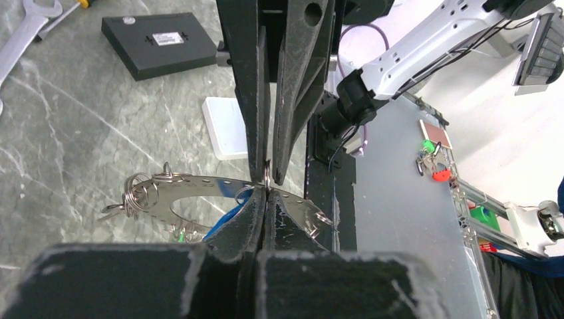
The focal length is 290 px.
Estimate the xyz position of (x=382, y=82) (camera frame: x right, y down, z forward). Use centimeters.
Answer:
(17.0, -13.2, 47.9)

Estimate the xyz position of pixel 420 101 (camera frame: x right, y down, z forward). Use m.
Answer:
(0.460, -0.198, 0.943)

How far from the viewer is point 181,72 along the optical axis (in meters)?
0.483

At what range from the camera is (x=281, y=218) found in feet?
0.330

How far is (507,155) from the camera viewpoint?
147.8 cm

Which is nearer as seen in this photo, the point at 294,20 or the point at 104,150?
the point at 294,20

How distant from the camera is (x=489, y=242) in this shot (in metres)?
0.849

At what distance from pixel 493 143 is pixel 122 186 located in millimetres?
1684

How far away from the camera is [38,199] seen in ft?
1.009

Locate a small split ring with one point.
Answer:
(267,174)

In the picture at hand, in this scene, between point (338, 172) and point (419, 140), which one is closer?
point (338, 172)

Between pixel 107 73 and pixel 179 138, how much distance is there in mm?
136

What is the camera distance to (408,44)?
44.0 cm

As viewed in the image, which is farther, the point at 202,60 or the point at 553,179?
the point at 553,179

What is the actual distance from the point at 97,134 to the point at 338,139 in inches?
16.91

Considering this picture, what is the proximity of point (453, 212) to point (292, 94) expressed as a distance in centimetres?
80.4

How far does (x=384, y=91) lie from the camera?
48.8 cm

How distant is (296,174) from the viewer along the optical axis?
523mm

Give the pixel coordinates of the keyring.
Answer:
[199,183]
